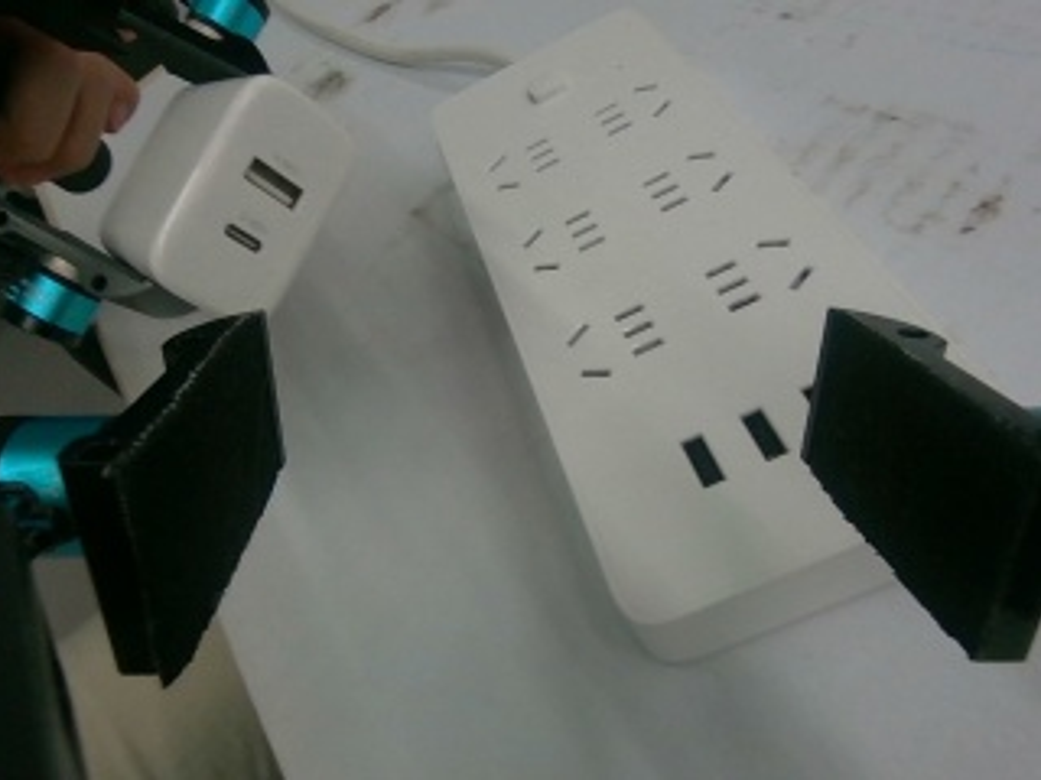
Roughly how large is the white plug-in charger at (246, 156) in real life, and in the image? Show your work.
Physical size ≈ 4.6 cm
Endpoints: (175, 290), (285, 84)
Size in pixels = √((285 − 175)² + (290 − 84)²) = 234 px
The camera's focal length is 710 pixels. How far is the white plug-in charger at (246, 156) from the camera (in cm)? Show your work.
Depth = focal length × physical size ÷ size in pixels = 710 × 4.6 ÷ 234 = 14.0 cm
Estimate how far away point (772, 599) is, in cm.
14.0
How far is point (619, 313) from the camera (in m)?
0.18
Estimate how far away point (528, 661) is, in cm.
17.3
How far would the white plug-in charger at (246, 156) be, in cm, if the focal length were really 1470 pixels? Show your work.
Depth = focal length × physical size ÷ size in pixels = 1470 × 4.6 ÷ 234 = 28.9 cm
